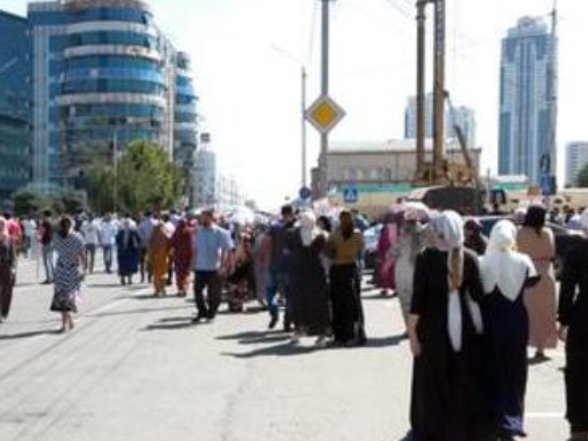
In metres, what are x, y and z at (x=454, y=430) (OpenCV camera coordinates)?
(1.08, 1.41, 7.80)

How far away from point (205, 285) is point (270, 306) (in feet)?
6.23

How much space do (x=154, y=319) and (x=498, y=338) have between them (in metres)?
11.1

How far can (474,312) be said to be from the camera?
813 centimetres

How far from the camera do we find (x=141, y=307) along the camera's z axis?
21.0 metres

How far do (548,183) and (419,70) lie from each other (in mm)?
8261

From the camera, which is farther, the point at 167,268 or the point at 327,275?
the point at 167,268

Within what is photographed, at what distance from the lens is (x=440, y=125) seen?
4061cm

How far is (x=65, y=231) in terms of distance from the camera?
17.1 meters

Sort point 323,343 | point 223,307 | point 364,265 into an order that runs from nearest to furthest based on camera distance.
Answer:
1. point 323,343
2. point 223,307
3. point 364,265

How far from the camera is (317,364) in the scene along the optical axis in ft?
42.1

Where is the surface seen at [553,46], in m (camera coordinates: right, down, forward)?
(10.82, -7.30, 48.78)

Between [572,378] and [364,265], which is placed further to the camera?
[364,265]

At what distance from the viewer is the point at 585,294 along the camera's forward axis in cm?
837

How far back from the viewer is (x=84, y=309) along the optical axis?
20.6 metres

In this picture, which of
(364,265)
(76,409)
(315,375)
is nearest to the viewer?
(76,409)

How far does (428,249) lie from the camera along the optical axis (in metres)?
8.11

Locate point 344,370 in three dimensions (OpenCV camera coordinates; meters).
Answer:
(0.54, 1.60, 12.30)

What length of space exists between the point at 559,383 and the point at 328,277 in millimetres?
4238

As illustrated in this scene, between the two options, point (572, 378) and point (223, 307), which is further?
point (223, 307)

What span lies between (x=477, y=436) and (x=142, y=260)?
21729 millimetres

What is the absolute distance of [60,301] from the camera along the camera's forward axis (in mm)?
16589

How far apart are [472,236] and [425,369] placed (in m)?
3.55
